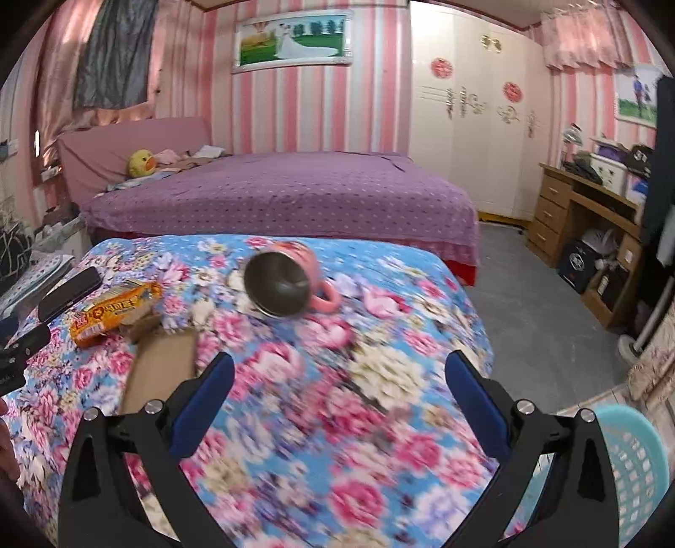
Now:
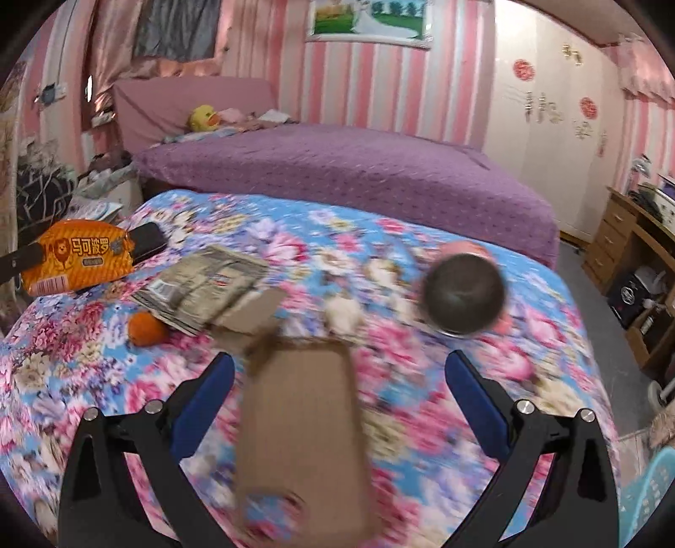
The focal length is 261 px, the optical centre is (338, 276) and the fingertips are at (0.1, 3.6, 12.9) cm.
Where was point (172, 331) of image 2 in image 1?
[101, 337]
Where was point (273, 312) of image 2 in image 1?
[149, 312]
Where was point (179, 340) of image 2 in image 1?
[104, 341]
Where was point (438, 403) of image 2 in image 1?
[249, 365]
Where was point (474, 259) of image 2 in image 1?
[274, 255]
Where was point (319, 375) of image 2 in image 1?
[177, 351]
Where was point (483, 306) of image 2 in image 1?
[294, 291]
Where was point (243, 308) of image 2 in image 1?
[133, 311]
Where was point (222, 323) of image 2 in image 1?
[120, 322]
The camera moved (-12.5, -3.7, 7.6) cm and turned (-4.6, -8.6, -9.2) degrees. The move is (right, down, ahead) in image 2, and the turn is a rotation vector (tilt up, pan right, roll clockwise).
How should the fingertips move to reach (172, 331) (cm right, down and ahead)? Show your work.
Match in image 1: (101, 337)
Lens distortion: noticeable, but triangulation still works here
Corrected for the turn = (101, 337) rotated by (4.6, 8.6, 9.2) degrees = (162, 279)
Disparity in y = 279 - 331 = -52 px
Pixels from centre = 279 - 276 = 3 px
Depth = (focal length * move down - pixels from centre * move ahead) / disparity = (261 * (-3.7) - 3 * 7.6) / (-52) = (-965.7 - 22.8) / (-52) = -988.5 / (-52) = 19.0 cm
Right of the camera: about -14.4 cm
Down from the camera: about 4.8 cm
From the fingertips = (right, down, depth) - fingertips = (-14.4, 4.8, 19.0) - (0.1, 3.6, 12.9) = (-14.5, 1.2, 6.1) cm
Between the fingers? no
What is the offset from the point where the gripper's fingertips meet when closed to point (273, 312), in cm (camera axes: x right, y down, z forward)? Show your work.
Match in image 1: (149, 312)
Lens distortion: too large to triangulate
Depth by eye: about 17.2 cm
Right of the camera: about -4.4 cm
Down from the camera: about 2.5 cm
From the fingertips = (right, down, depth) - fingertips = (-4.4, 2.5, 17.2) - (0.1, 3.6, 12.9) = (-4.5, -1.1, 4.3) cm
Between the fingers? no
